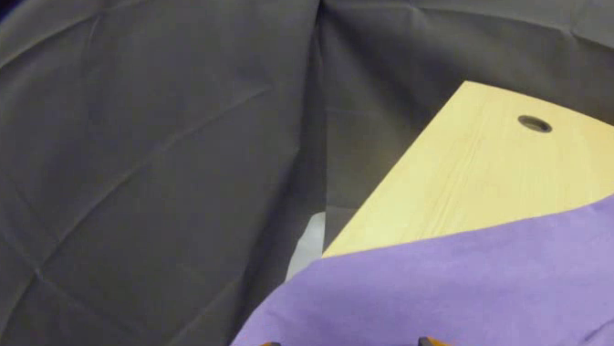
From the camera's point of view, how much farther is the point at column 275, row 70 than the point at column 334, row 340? Measured from the camera, the point at column 275, row 70 sits behind the point at column 334, row 340 by 579 mm.
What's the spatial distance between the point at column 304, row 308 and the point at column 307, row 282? A straight line from the point at column 304, row 308 to the point at column 307, row 282 would be 21 mm long.
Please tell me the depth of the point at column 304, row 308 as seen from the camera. The range from the camera to the point at column 304, row 308 is 162 mm.
